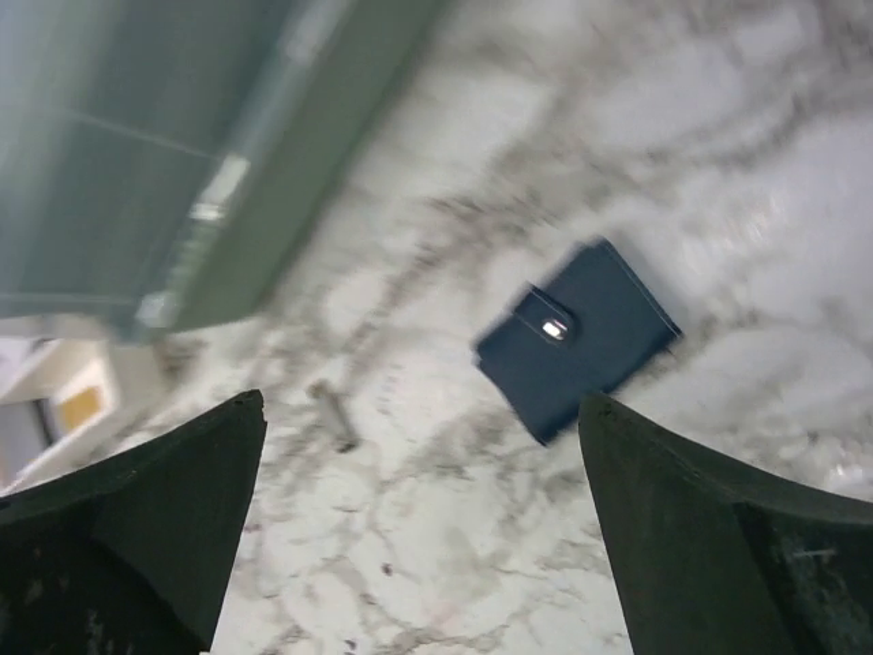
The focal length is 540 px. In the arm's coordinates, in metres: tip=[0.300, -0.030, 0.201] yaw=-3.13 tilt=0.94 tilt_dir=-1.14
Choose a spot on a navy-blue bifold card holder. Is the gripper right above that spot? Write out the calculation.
Navy-blue bifold card holder: at (583, 330)
Going straight down, the gripper lands at: (585, 353)
Offset right in the picture ~ -0.001 m
Offset up in the picture ~ 0.013 m
Picture right, in the arm's axes = (cos(yaw), sin(yaw)) = (cos(-3.13), sin(-3.13)) = (-1.000, -0.012)
Picture up, in the arm's axes = (-sin(yaw), cos(yaw)) = (0.012, -1.000)
Move = offset right * picture right + offset up * picture up = -0.001 * (-1.000, -0.012) + 0.013 * (0.012, -1.000) = (0.001, -0.013) m
Target = tip + move = (0.300, -0.030) + (0.001, -0.013) = (0.301, -0.043) m
Length of the move = sqrt(0.001**2 + (-0.013)**2) = 0.013 m
Lined up (within 0.02 m)? 0.013 < 0.02, so yes
